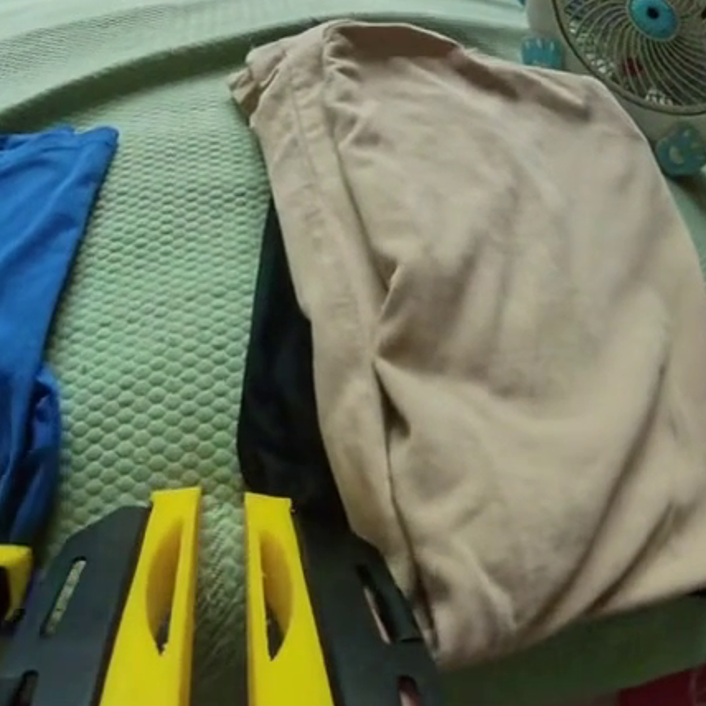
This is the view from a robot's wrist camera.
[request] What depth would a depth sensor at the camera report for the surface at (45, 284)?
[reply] 18cm
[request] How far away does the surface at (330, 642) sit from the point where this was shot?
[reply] 7cm
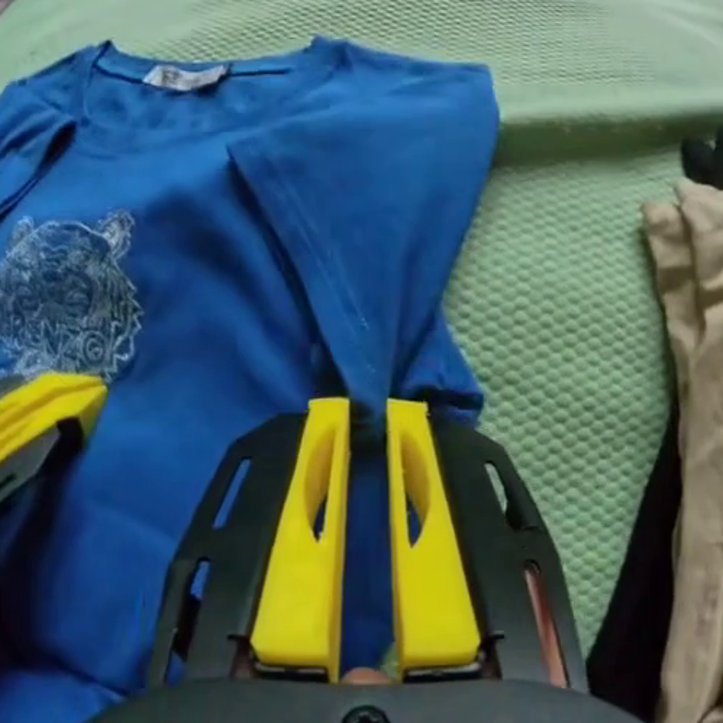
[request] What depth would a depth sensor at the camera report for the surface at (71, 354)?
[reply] 19cm
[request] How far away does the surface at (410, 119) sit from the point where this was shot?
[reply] 18cm
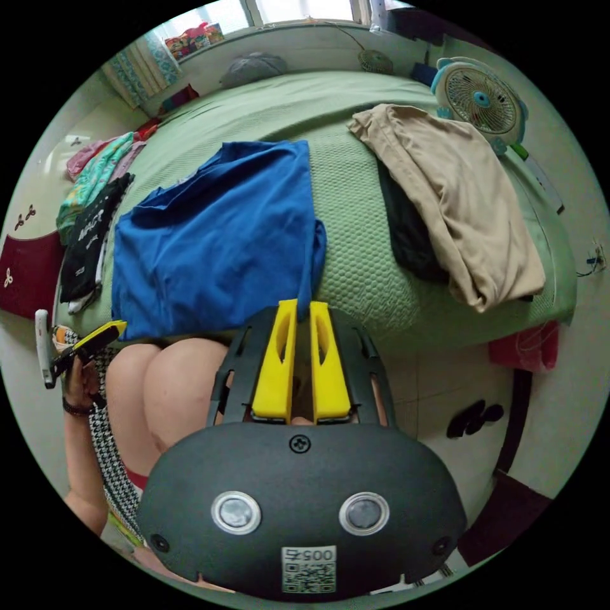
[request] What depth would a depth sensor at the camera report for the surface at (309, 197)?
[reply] 18cm
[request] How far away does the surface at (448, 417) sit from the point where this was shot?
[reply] 51cm
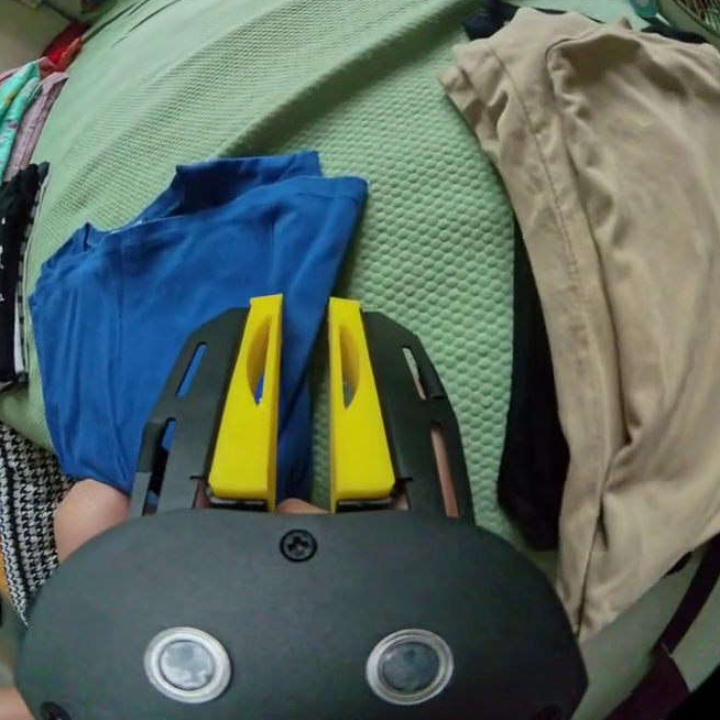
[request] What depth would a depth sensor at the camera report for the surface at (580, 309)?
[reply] 11cm
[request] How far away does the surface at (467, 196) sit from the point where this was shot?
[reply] 16cm
